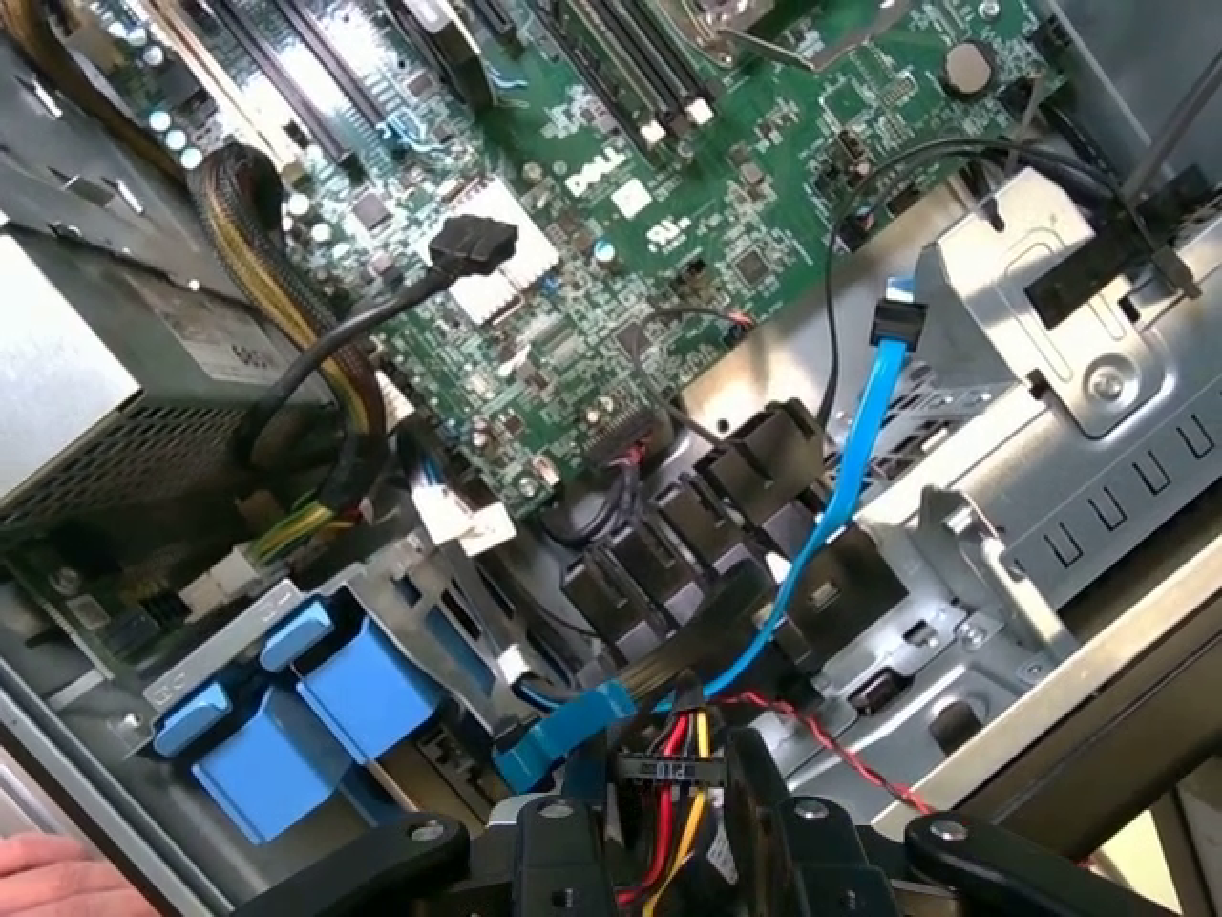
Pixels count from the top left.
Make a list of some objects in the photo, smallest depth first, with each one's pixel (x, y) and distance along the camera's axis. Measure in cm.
blue plastic drive bracket: [210, 703]; 17.2 cm
blue plastic drive bracket: [308, 627]; 17.2 cm
blue plastic drive bracket: [279, 767]; 17.9 cm
blue plastic drive bracket: [367, 694]; 17.9 cm
black power connector cable: [468, 243]; 23.6 cm
black power connector cable: [608, 512]; 30.6 cm
green motherboard: [646, 157]; 31.0 cm

